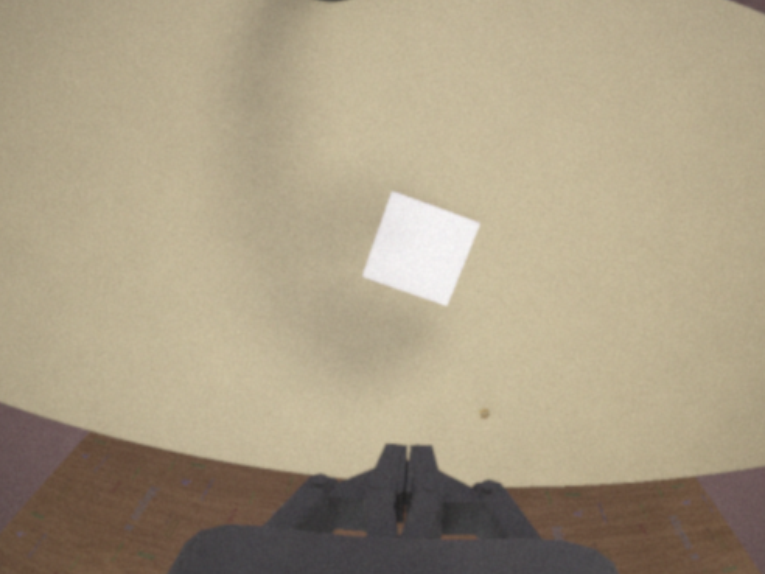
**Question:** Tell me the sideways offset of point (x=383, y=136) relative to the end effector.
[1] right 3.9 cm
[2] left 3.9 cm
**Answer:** [2]

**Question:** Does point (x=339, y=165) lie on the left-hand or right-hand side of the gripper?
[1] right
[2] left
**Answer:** [2]

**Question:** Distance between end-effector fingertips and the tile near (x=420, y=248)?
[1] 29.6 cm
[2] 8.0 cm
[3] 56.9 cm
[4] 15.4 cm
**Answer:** [1]

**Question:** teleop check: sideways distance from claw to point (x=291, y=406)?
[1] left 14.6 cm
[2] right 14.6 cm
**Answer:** [1]

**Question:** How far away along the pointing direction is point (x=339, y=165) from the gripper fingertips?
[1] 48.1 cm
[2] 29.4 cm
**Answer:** [2]

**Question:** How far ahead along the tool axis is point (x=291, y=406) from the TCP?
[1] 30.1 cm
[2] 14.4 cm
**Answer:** [1]

